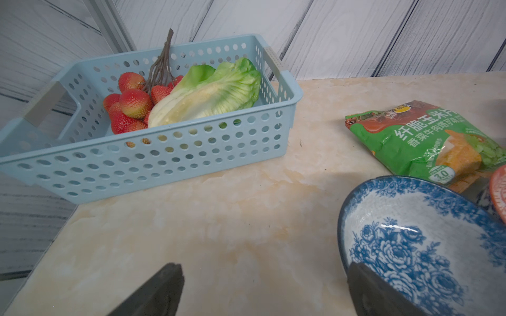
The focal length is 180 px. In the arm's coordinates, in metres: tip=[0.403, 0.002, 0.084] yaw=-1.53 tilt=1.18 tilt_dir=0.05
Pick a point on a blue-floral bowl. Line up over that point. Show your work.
Blue-floral bowl: at (431, 242)
Spot straight below the gripper: (260, 287)
Offset right in the image ≈ 0.150 m
Offset up in the image ≈ 0.028 m
Image right, in the arm's axes = (cos(yaw), sin(yaw)) = (cos(-1.53), sin(-1.53)) = (0.041, -0.999)
Image up, in the arm's axes = (-sin(yaw), cos(yaw)) = (0.999, 0.041)
Move = offset right * image right + offset up * image up = 0.150 * (0.041, -0.999) + 0.028 * (0.999, 0.041) = (0.034, -0.149) m
New position = tip + move = (0.403, 0.002) + (0.034, -0.149) = (0.437, -0.147) m
Length of the move = sqrt(0.034^2 + (-0.149)^2) = 0.153 m
Already lined up (within 0.02 m)? 0.153 >= 0.02, so no
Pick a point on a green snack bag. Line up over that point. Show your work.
Green snack bag: at (426, 143)
Spot straight below the gripper: (260, 287)
Offset right in the image ≈ 0.178 m
Offset up in the image ≈ 0.114 m
Image right, in the arm's axes = (cos(yaw), sin(yaw)) = (cos(-1.53), sin(-1.53)) = (0.041, -0.999)
Image up, in the arm's axes = (-sin(yaw), cos(yaw)) = (0.999, 0.041)
Move = offset right * image right + offset up * image up = 0.178 * (0.041, -0.999) + 0.114 * (0.999, 0.041) = (0.121, -0.173) m
New position = tip + move = (0.403, 0.002) + (0.121, -0.173) = (0.524, -0.171) m
Length of the move = sqrt(0.121^2 + (-0.173)^2) = 0.211 m
Already lined up (within 0.02 m)? 0.211 >= 0.02, so no
